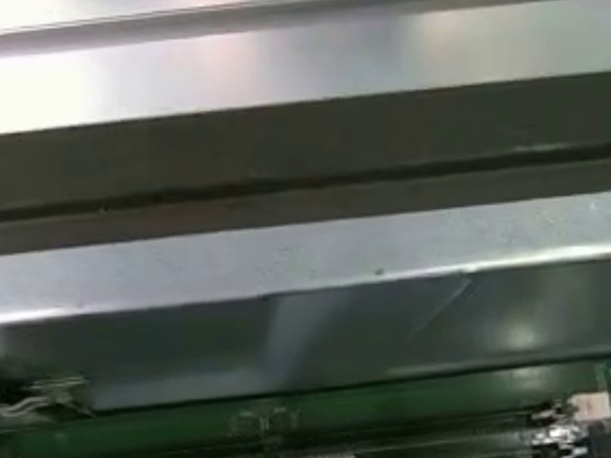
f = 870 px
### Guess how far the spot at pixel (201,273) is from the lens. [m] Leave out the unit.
0.082

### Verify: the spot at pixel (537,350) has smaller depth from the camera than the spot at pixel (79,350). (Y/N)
N

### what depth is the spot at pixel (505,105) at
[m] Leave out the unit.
0.088

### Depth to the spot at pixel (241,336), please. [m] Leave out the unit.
0.172

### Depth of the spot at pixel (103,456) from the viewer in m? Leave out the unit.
0.219

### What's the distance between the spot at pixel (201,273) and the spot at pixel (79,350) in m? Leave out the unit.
0.097

